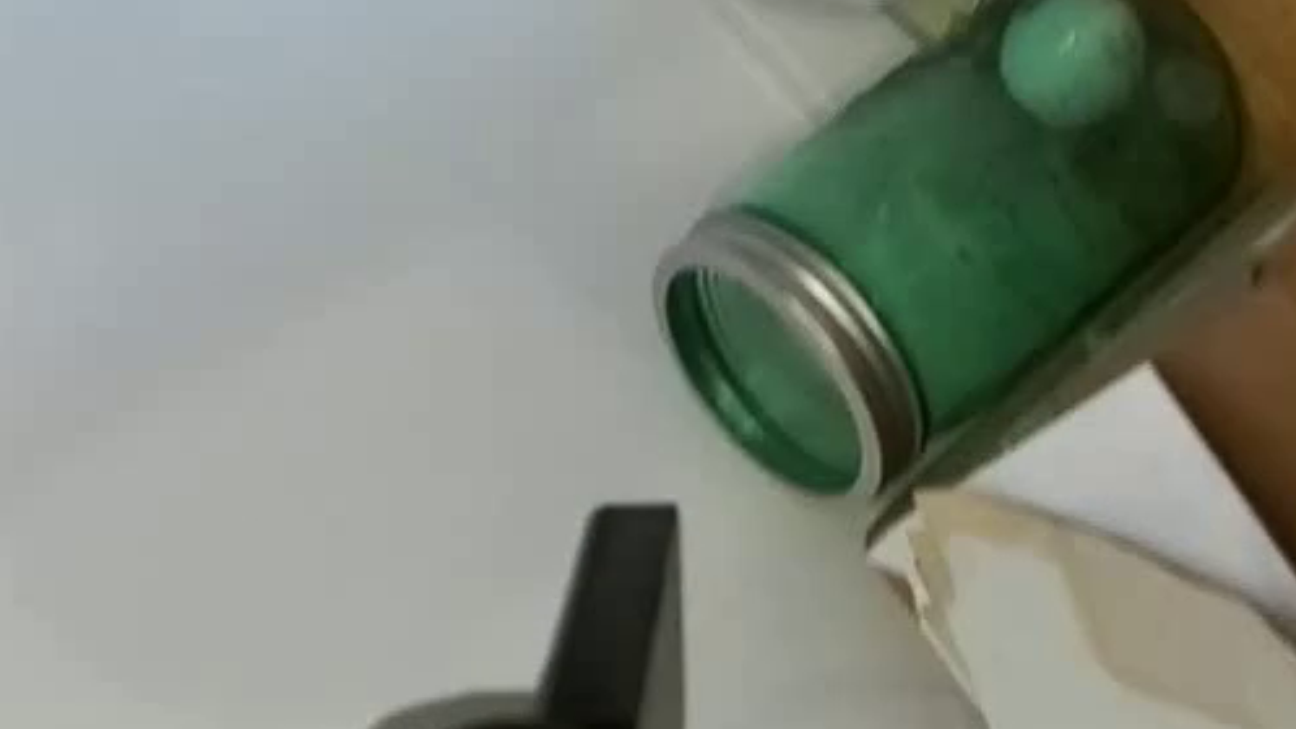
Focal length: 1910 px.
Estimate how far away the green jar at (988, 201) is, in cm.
56.0
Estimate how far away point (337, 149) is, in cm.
58.9
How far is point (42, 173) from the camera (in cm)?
55.7
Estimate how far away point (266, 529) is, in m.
0.538
